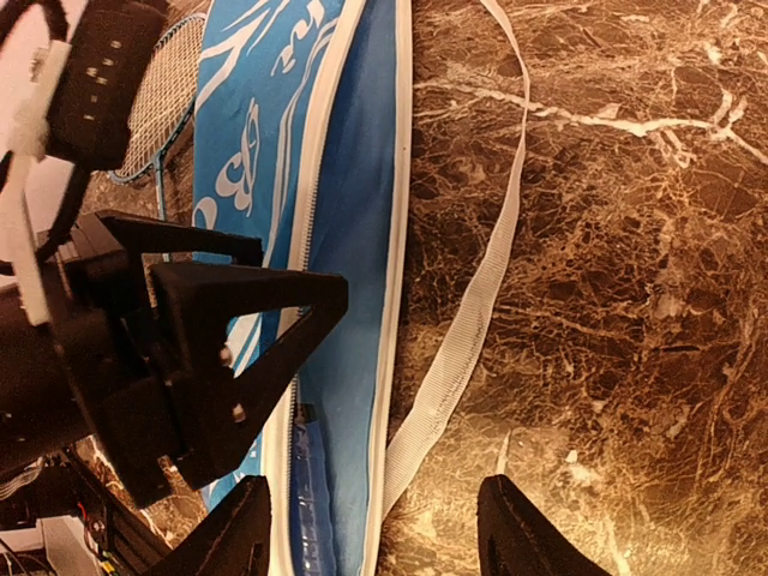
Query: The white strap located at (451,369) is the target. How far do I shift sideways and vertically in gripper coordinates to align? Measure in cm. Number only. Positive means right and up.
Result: [3.6, -2.7]
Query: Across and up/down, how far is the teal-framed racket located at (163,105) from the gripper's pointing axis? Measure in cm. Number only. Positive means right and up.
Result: [-22.9, 10.5]
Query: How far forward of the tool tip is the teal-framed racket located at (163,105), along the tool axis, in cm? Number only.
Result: 36.4
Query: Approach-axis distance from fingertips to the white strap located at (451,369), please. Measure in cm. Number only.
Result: 9.0
